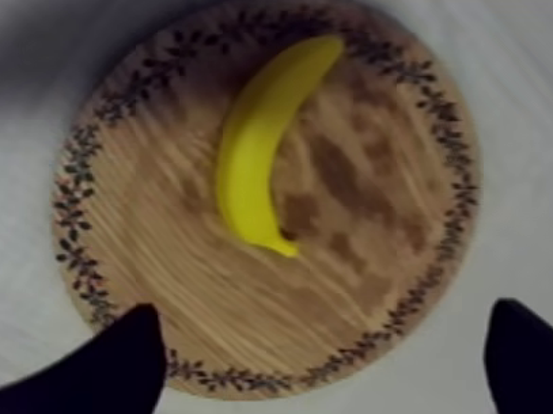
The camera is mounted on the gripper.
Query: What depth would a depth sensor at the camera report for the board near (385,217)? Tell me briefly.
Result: The z-distance from the camera to the board near (385,217) is 37.4 cm.
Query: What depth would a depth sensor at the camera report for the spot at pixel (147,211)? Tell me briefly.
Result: The z-distance from the camera to the spot at pixel (147,211) is 32.8 cm.
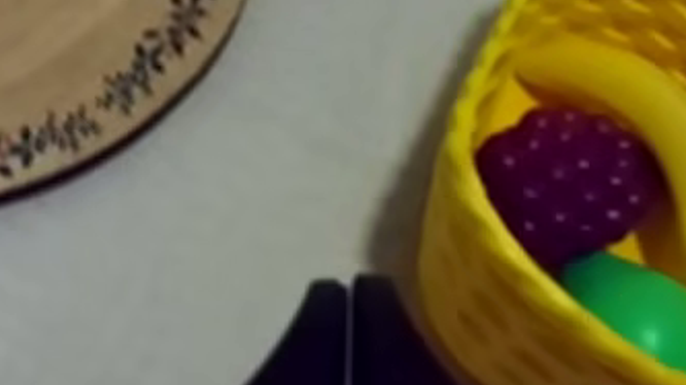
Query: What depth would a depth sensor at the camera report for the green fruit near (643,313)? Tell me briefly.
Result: The z-distance from the camera to the green fruit near (643,313) is 27.6 cm.
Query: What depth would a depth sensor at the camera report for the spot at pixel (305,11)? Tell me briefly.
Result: The z-distance from the camera to the spot at pixel (305,11) is 37.4 cm.
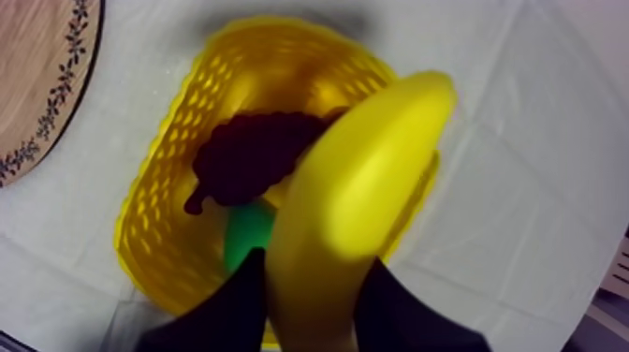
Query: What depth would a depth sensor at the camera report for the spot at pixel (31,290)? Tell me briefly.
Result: The z-distance from the camera to the spot at pixel (31,290) is 28.3 cm.
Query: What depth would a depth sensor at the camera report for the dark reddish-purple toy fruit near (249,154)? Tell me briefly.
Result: The z-distance from the camera to the dark reddish-purple toy fruit near (249,154) is 26.6 cm.
